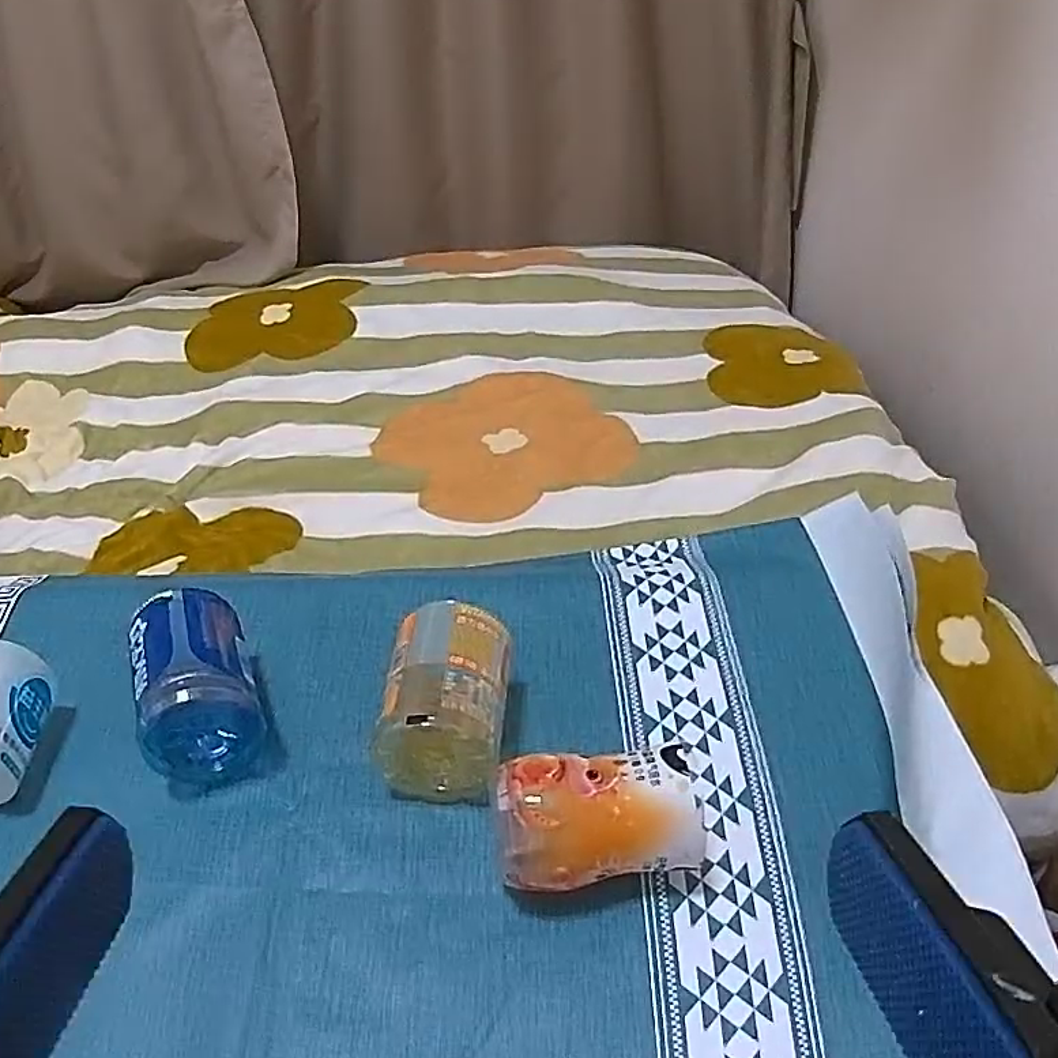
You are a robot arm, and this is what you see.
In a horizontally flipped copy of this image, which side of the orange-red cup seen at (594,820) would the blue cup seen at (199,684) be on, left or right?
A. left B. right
B
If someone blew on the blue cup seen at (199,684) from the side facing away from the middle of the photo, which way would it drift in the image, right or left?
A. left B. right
B
